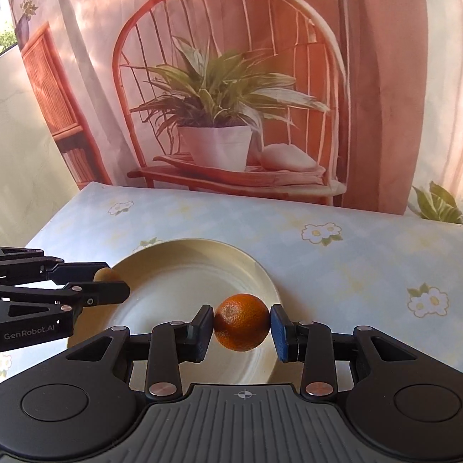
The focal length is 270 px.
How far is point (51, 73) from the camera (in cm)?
38.6
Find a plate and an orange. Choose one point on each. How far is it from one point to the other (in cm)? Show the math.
Plate: pixel (175, 277), depth: about 26.6 cm
Orange: pixel (243, 317), depth: about 12.8 cm
Gap in the image plane: about 6.8 cm
Depth gap = 26.6 - 12.8 = 13.8 cm
Distance = sqrt(gap in the image plane^2 + depth gap^2) = sqrt(6.8^2 + 13.8^2) = 15.4 cm
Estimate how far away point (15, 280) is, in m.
0.156
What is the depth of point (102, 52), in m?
0.338
